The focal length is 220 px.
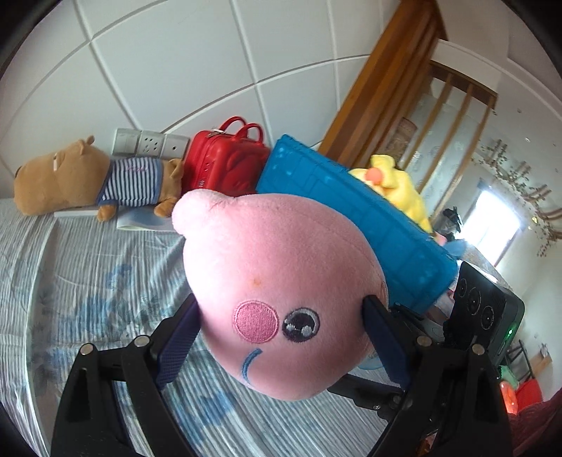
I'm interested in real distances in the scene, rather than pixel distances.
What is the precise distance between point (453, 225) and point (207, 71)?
4.196m

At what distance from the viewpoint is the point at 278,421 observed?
24.7 centimetres

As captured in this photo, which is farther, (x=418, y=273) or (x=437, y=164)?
(x=437, y=164)

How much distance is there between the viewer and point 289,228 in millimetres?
110

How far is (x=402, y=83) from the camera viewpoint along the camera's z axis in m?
0.845

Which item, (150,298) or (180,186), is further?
(180,186)

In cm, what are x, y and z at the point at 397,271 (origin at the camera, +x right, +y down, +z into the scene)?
(20.5, 5.9, 33.3)

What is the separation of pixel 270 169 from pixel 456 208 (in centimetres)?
394.5

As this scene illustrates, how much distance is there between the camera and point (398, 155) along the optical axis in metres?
1.306

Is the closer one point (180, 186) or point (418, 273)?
point (418, 273)

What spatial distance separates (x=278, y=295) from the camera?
0.099 metres

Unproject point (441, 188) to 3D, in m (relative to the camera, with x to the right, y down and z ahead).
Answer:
(1.276, -0.390, 1.329)

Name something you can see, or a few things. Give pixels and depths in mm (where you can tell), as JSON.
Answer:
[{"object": "striped bedsheet", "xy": [88, 281]}, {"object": "blue plastic crate", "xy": [355, 214], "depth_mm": 405}, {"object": "striped shirt", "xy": [133, 182], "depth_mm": 417}, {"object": "red toy suitcase", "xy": [225, 158], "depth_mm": 541}, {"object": "yellow plush", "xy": [397, 186], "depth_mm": 459}]

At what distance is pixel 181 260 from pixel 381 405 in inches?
17.80

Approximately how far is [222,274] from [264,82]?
794 millimetres

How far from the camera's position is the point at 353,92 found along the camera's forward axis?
2.653 feet

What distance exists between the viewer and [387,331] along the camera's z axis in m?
0.080

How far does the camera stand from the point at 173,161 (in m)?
0.507
